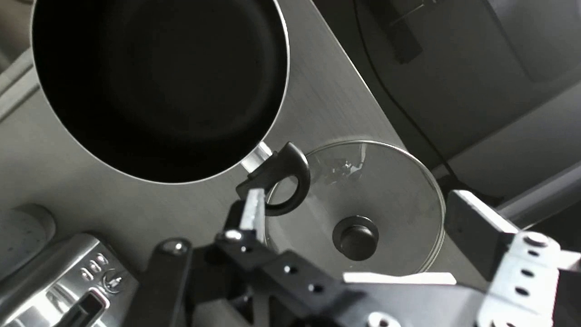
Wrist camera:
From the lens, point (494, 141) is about 1097 millimeters away.
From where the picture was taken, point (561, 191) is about 894 millimeters away.
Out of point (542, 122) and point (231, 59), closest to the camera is point (231, 59).
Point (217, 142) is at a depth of 429 millimeters.
